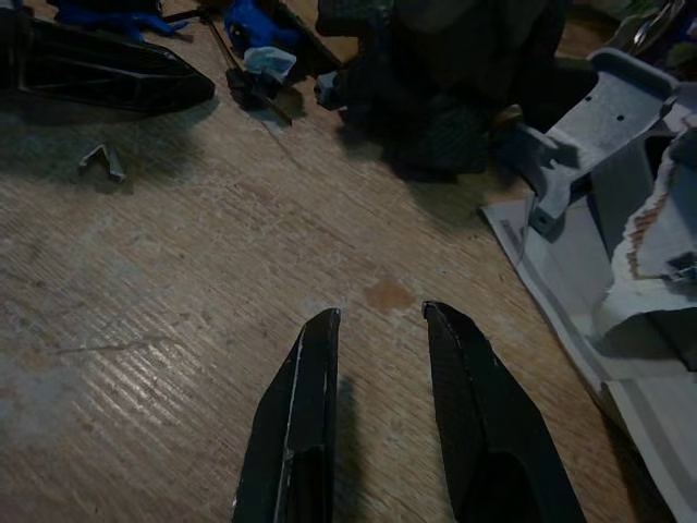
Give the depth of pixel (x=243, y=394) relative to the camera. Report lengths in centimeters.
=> 11.8 centimeters
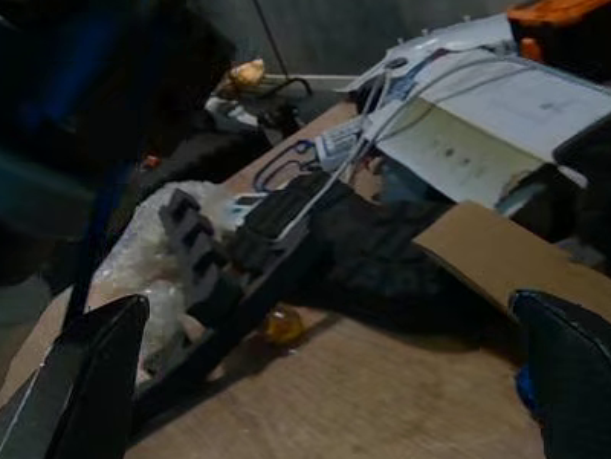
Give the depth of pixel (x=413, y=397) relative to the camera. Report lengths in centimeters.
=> 31.5 centimeters
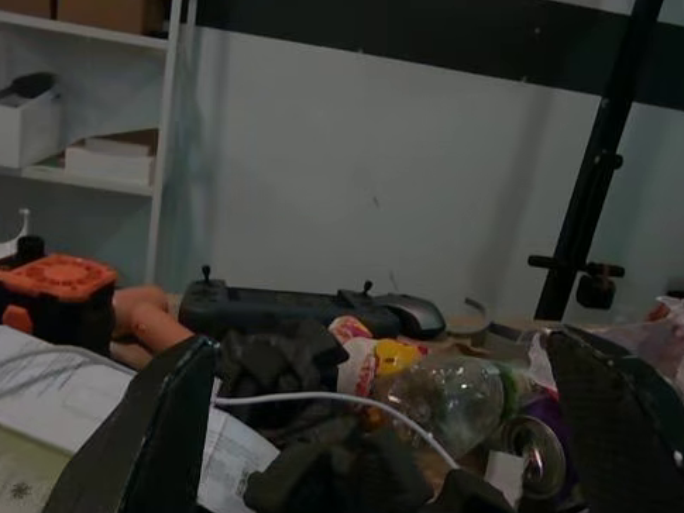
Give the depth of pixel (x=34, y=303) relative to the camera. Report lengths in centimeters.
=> 36.6 centimeters
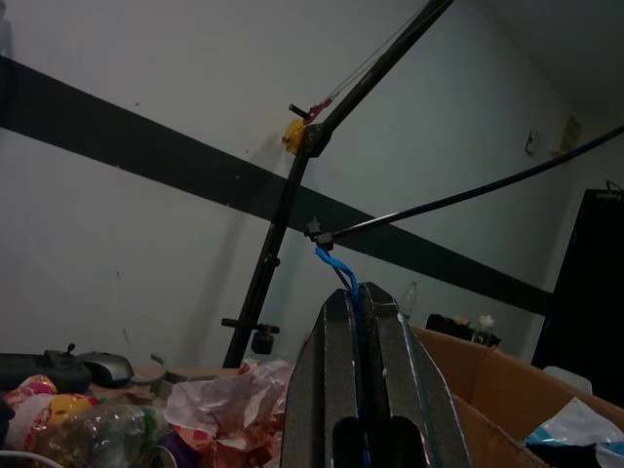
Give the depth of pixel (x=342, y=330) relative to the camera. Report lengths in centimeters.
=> 8.6 centimeters
